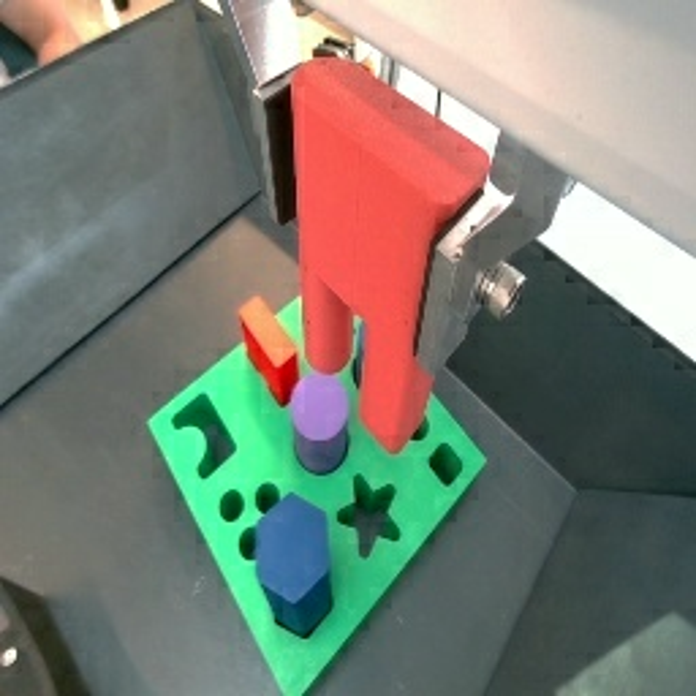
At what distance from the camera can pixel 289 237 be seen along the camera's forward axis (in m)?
0.579

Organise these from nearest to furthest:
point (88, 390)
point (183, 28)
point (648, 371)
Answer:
point (648, 371) < point (88, 390) < point (183, 28)

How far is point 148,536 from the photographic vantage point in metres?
0.406

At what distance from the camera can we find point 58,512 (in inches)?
16.27

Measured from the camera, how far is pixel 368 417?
0.587ft

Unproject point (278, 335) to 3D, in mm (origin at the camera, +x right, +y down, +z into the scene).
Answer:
(-56, -8, 389)

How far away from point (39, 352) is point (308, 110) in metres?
0.482

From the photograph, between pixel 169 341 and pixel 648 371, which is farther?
pixel 169 341

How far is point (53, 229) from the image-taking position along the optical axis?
48.0 centimetres

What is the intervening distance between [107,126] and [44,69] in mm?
73

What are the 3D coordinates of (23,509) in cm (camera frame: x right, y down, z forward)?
(-31.2, 11.9, 41.3)

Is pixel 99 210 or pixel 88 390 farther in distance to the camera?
pixel 99 210

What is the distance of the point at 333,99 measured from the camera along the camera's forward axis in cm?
12.0

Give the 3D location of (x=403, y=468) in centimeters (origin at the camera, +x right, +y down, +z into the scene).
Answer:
(5.9, 8.3, 39.0)

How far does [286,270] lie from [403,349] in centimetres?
43.1

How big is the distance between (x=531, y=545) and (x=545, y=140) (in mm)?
412

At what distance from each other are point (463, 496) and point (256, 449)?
8.19 inches

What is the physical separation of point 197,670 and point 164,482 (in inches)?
5.41

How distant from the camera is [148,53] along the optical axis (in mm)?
536

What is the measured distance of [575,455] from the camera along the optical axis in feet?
1.396

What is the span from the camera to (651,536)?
357 mm

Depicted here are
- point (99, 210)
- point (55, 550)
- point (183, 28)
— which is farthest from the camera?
point (183, 28)

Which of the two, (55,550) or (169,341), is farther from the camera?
(169,341)
